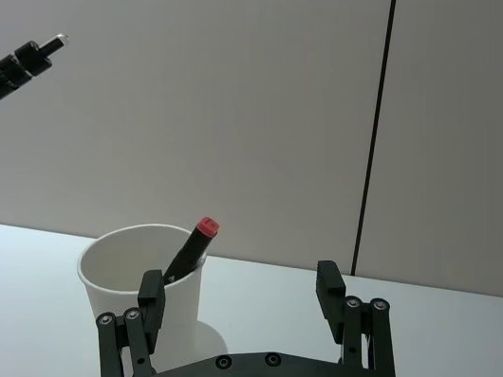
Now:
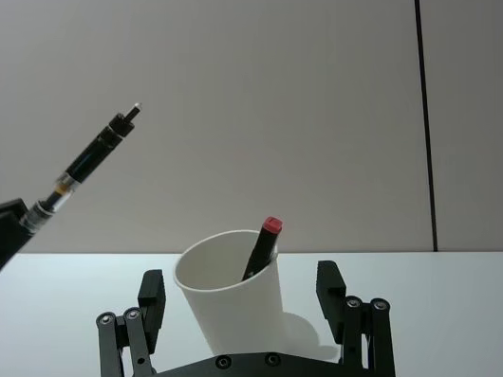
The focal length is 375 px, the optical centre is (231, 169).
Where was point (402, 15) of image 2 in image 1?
[373, 32]
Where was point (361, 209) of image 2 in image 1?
[290, 221]
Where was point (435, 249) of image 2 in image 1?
[352, 273]
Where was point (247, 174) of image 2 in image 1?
[178, 164]
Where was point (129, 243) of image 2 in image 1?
[26, 219]
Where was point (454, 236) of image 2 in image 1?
[372, 261]
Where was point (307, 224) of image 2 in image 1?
[233, 227]
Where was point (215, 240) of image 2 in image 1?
[134, 232]
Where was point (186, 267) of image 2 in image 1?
[93, 260]
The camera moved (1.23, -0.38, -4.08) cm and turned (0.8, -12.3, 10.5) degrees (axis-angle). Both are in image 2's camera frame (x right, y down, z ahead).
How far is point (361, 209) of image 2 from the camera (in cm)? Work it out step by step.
Match in image 1: (290, 221)
Lens distortion: small
Corrected for the turn = (290, 221) rotated by (-0.8, 12.3, -10.5) degrees = (386, 210)
Shift in x = 386 - 361 = 25 px
Pixels from centre = 386 - 231 = 155 px
Depth = (focal length × move right - pixels from centre × move ahead) / shift = (375 × 1.23 - 155 × (-4.08)) / 25 = (461.25 - (-632.4)) / 25 = 1093.65 / 25 = 43.7 cm
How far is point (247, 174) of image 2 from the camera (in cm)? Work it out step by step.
Match in image 1: (178, 164)
Lens distortion: small
Corrected for the turn = (178, 164) rotated by (-0.8, 12.3, -10.5) degrees = (259, 172)
Shift in x = 259 - 247 = 12 px
Pixels from centre = 259 - 231 = 28 px
Depth = (focal length × move right - pixels from centre × move ahead) / shift = (375 × 1.23 - 28 × (-4.08)) / 12 = (461.25 - (-114.24)) / 12 = 575.49 / 12 = 48.0 cm
